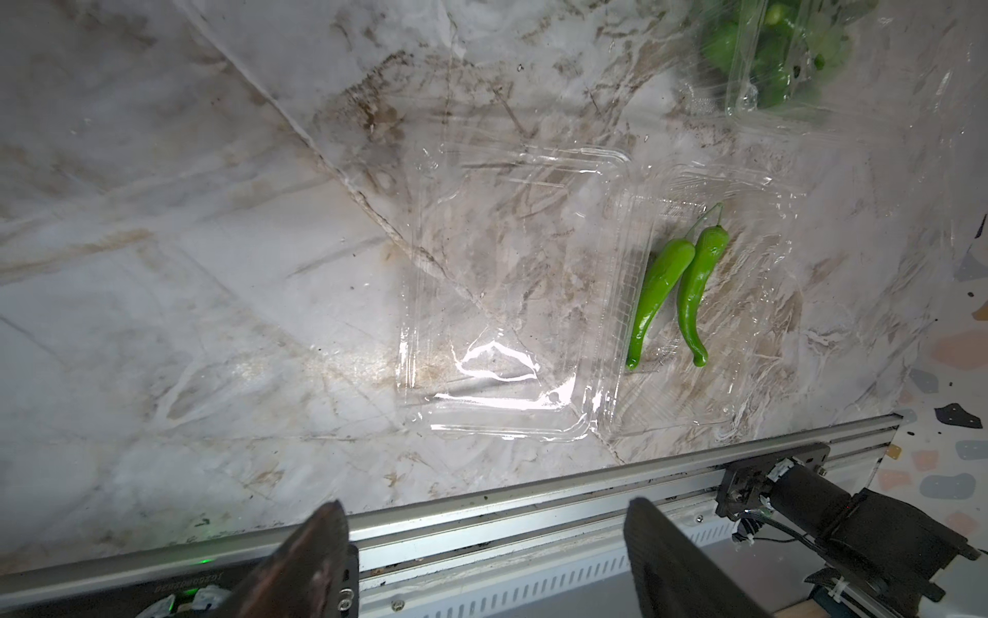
side offset from the fingertips to the small green pepper near <711, 243> (inches; positive means right) = 7
remaining gripper advance to the small green pepper near <711, 243> (inches) = 8
